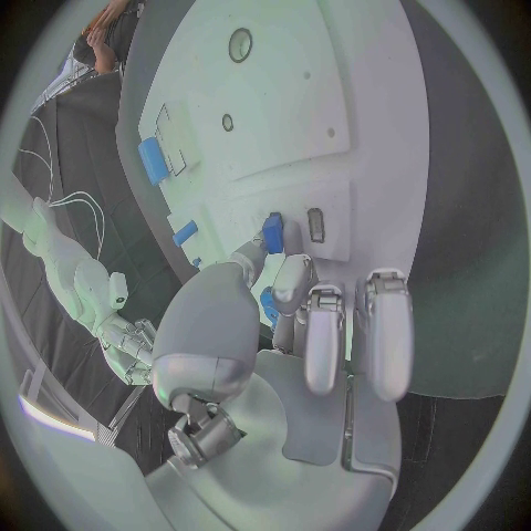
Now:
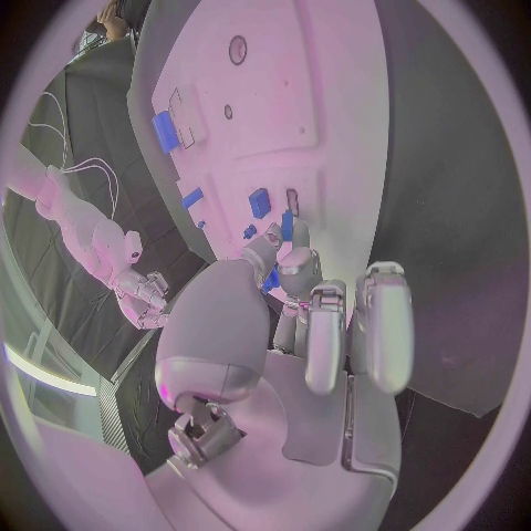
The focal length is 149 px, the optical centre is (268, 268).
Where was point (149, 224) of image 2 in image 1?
[142, 263]
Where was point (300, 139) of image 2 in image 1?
[328, 144]
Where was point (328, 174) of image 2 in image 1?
[361, 186]
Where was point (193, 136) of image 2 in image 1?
[184, 160]
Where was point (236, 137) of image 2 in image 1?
[238, 152]
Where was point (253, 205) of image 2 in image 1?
[266, 234]
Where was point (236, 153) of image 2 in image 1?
[238, 172]
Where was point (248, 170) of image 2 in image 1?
[254, 192]
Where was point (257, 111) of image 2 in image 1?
[267, 114]
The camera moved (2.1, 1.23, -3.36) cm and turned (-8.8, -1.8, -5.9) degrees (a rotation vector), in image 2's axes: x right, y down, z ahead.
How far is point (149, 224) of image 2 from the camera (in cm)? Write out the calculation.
Same point in image 1: (142, 263)
Lens distortion: too large to triangulate
Estimated depth ≈ 89.5 cm
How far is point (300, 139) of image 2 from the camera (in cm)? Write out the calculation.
Same point in image 1: (328, 144)
Lens distortion: too large to triangulate
Estimated depth ≈ 9.8 cm
